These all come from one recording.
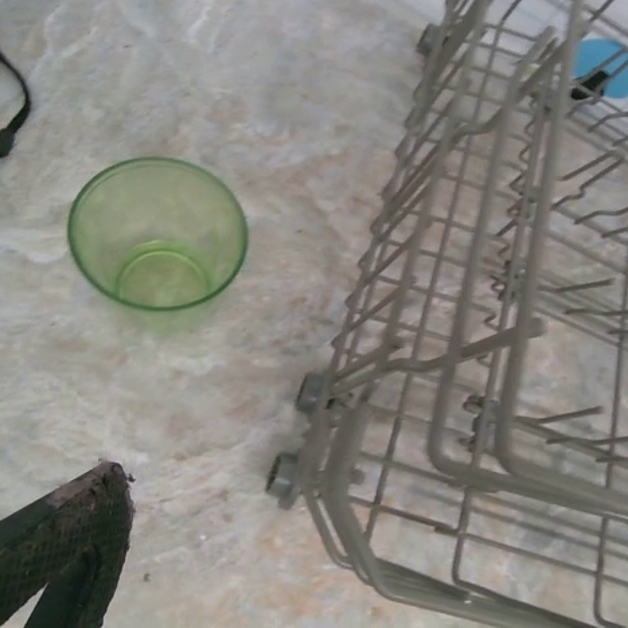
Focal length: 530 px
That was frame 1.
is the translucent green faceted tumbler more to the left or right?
left
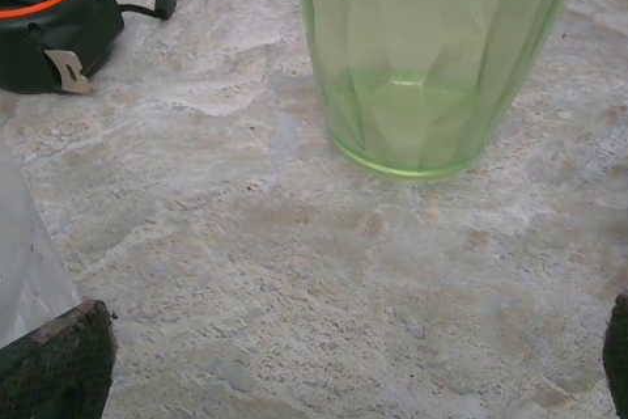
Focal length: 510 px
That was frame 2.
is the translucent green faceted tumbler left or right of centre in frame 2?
right
